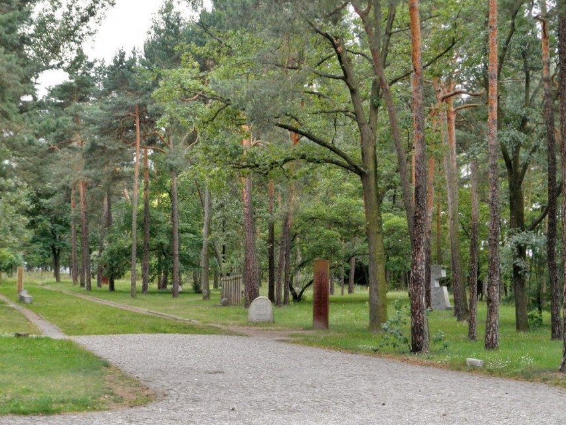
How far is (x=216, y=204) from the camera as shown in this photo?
41.4 metres

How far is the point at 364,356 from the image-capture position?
15731 millimetres

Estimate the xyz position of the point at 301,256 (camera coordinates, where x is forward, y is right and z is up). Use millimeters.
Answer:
(39737, 972, -2254)

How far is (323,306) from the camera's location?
23105 mm

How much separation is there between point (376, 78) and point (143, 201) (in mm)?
38421

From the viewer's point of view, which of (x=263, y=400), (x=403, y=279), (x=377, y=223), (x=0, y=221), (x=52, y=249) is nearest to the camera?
(x=263, y=400)

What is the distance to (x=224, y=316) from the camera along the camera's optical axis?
28610 mm

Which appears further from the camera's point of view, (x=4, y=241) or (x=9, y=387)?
(x=4, y=241)

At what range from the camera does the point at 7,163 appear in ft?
103

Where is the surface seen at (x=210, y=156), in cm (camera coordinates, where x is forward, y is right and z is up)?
(2067, -196, 150)

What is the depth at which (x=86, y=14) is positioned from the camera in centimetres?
3269

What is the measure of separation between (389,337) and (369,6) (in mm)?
8046

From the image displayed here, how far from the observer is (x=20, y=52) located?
31.1 metres

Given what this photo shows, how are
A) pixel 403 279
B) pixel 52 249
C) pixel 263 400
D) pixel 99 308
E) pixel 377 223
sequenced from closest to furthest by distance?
pixel 263 400 → pixel 377 223 → pixel 99 308 → pixel 403 279 → pixel 52 249

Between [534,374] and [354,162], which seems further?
[354,162]

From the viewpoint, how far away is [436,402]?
9717 millimetres

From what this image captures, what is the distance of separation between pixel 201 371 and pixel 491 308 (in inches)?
244

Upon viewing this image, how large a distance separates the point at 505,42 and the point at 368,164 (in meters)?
4.75

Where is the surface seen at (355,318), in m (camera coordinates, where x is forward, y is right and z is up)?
(28.27, 2.63, -3.85)

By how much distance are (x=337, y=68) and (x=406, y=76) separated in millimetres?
2216

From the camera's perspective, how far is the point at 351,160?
20.4m

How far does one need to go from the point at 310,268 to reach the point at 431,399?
30.0 m

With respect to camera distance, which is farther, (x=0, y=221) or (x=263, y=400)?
(x=0, y=221)
